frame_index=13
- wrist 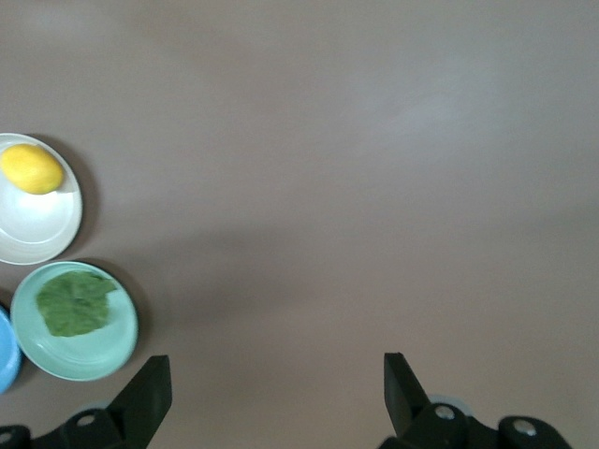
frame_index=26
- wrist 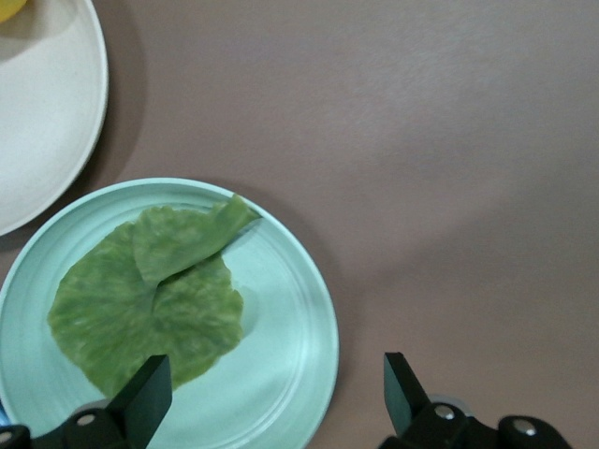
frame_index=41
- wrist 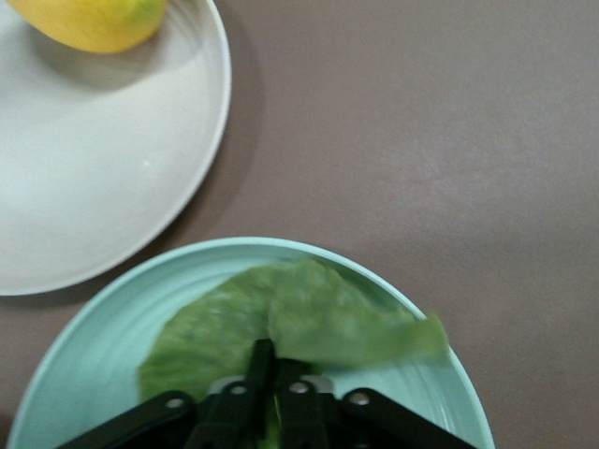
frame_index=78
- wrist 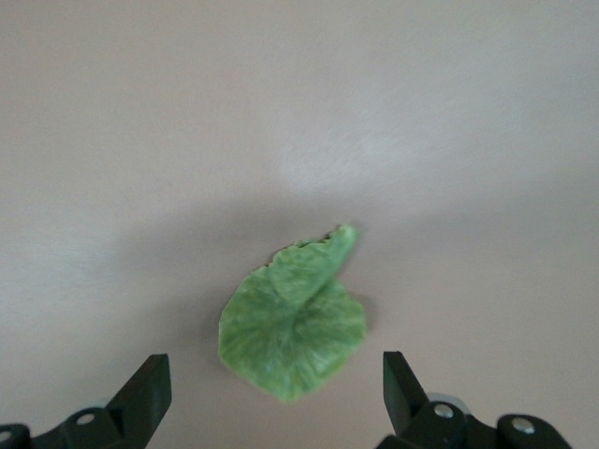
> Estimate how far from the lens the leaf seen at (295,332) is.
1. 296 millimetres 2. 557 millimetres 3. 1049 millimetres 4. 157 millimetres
1. 296 millimetres
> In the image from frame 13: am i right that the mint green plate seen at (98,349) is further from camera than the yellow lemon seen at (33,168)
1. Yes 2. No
1. Yes
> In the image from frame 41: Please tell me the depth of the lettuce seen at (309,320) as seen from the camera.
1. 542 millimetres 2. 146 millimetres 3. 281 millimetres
2. 146 millimetres
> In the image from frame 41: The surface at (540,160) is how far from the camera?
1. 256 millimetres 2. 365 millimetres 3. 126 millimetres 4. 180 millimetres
4. 180 millimetres
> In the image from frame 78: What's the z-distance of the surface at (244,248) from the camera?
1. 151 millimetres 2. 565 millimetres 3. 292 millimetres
3. 292 millimetres
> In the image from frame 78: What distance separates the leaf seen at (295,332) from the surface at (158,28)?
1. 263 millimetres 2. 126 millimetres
1. 263 millimetres
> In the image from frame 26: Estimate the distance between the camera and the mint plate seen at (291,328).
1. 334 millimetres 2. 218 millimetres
2. 218 millimetres
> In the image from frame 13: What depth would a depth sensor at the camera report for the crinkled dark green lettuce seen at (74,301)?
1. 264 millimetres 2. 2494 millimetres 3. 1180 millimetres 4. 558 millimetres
4. 558 millimetres
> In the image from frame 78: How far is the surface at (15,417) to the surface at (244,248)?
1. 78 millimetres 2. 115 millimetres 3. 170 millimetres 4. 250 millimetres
4. 250 millimetres
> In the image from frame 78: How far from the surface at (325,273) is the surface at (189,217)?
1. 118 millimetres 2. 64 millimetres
1. 118 millimetres
